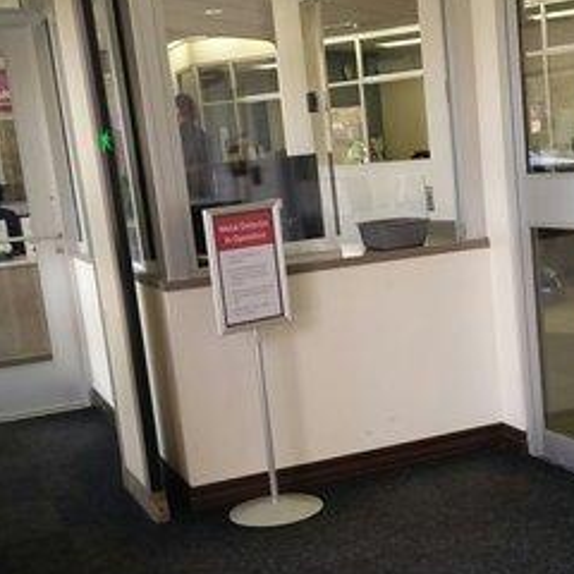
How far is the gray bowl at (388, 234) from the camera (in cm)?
478.9
